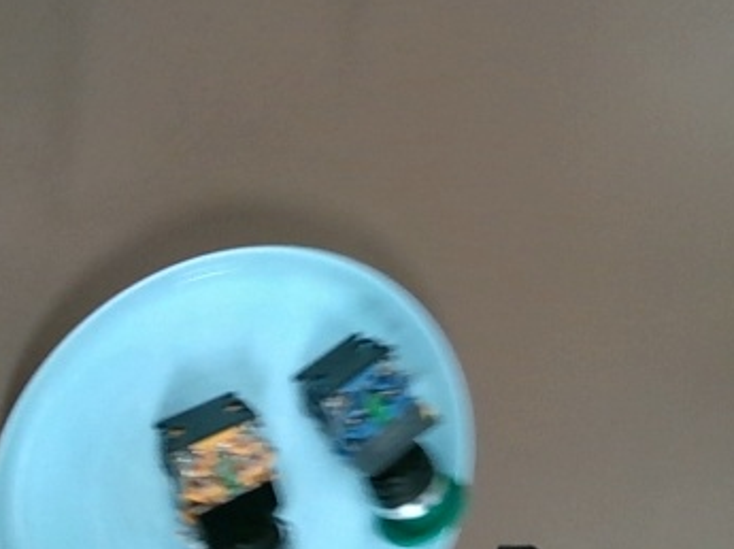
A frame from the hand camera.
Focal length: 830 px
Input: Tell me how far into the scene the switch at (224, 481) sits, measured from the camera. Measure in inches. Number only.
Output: 10.9
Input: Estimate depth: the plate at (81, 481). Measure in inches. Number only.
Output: 11.1
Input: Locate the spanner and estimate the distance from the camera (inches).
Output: No spanner in this image.
